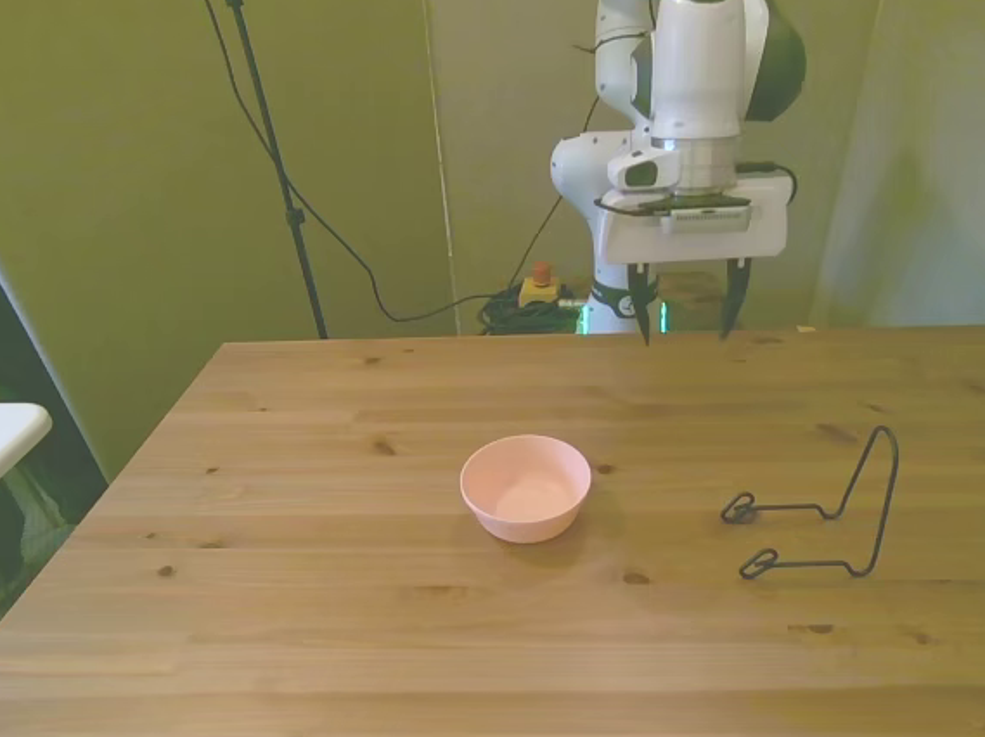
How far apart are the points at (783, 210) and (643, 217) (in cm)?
14.1
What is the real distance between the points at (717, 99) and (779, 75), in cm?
11.4
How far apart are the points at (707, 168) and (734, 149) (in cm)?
3.5
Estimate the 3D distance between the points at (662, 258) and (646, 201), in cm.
6.5
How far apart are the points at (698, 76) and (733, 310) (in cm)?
24.6
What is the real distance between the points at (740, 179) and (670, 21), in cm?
16.7
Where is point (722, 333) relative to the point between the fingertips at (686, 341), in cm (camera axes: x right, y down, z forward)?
3.9, -0.9, -0.8
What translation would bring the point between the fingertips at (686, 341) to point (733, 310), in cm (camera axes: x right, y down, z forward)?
4.5, -3.2, -2.7
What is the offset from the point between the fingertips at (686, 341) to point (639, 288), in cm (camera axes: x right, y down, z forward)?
-5.9, -5.5, -3.8
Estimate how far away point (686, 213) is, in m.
0.700
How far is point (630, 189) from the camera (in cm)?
67.4
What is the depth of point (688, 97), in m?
0.632
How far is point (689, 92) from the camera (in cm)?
62.9
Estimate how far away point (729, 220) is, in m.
0.702
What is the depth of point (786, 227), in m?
0.704
